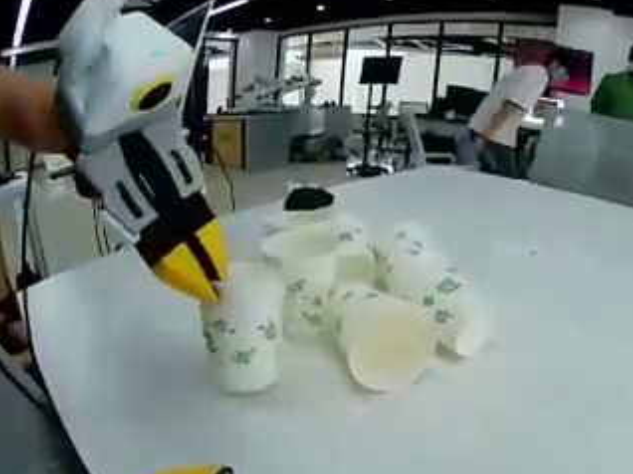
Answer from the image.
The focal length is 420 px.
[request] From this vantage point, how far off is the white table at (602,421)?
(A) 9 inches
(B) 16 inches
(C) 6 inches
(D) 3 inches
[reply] A
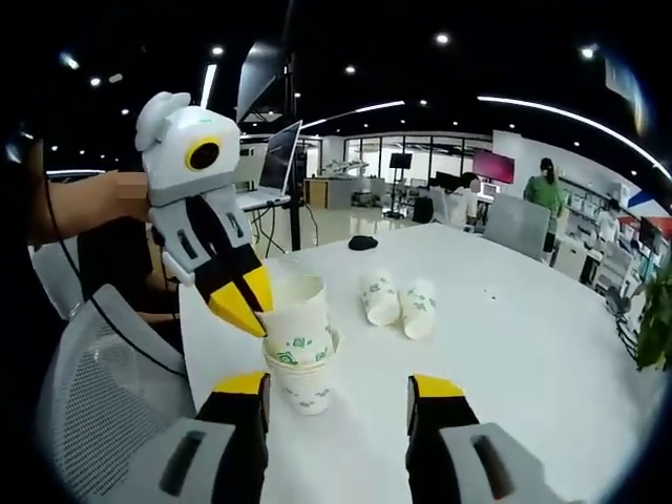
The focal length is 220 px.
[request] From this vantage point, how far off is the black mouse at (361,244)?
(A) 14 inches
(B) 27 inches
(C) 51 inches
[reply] B
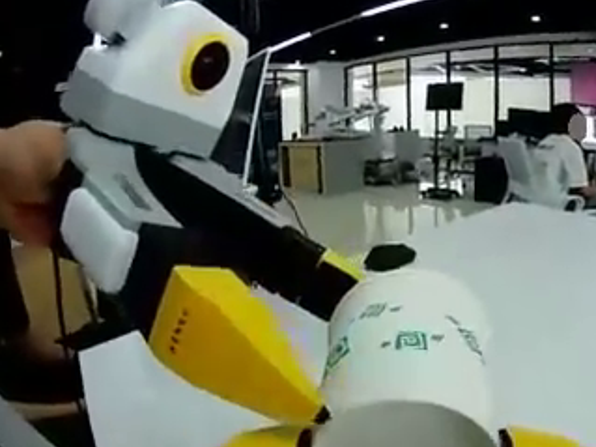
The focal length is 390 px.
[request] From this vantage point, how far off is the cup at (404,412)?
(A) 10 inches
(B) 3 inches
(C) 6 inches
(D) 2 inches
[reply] B
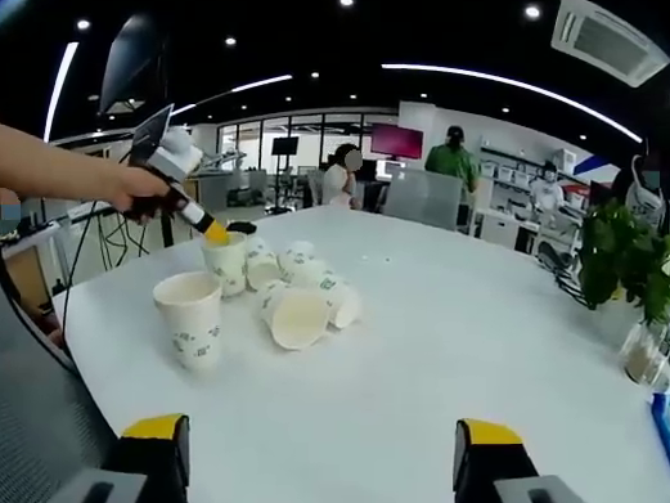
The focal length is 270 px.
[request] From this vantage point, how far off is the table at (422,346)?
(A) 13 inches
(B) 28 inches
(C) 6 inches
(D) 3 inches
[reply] A
